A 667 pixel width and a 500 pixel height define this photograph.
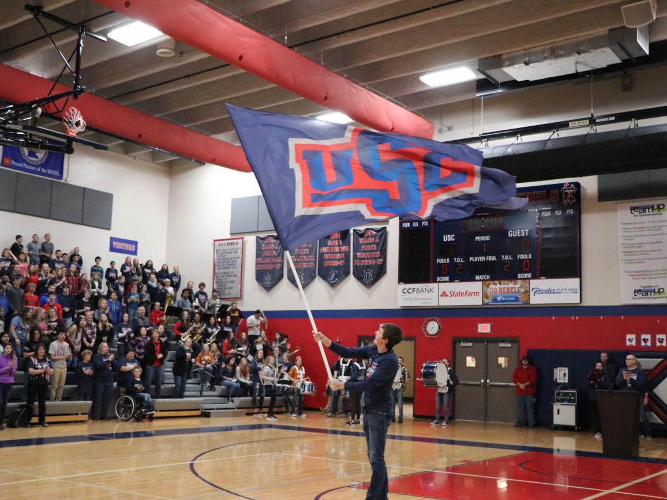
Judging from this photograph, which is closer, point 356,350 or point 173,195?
point 356,350

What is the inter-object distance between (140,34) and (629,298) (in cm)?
1372

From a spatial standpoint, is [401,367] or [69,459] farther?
[401,367]

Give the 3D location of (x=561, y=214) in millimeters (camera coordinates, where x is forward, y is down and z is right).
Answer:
(19208, -959, 6205)

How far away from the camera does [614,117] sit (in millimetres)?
17959

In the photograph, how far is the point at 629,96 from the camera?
18.6 meters

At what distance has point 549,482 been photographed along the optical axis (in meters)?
9.81

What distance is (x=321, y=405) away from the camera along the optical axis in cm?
2289

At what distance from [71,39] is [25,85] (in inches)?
61.8

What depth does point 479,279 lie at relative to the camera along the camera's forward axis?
66.7 feet

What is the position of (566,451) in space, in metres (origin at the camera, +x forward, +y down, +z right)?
(13.76, 3.93, 4.56)

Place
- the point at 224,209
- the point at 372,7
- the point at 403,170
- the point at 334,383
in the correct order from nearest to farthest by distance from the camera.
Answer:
the point at 334,383
the point at 403,170
the point at 372,7
the point at 224,209

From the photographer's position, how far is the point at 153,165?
89.1ft

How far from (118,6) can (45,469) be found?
26.0 ft

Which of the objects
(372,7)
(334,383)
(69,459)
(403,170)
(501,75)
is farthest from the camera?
(501,75)

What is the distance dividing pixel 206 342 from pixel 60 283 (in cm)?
484

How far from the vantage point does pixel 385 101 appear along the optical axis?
18.5 meters

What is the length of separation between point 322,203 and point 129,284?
52.9 ft

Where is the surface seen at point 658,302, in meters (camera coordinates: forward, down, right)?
(17.71, 1.32, 8.17)

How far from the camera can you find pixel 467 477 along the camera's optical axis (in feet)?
32.9

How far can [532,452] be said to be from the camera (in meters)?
13.3

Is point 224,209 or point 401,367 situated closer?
point 401,367

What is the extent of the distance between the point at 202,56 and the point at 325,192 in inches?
440
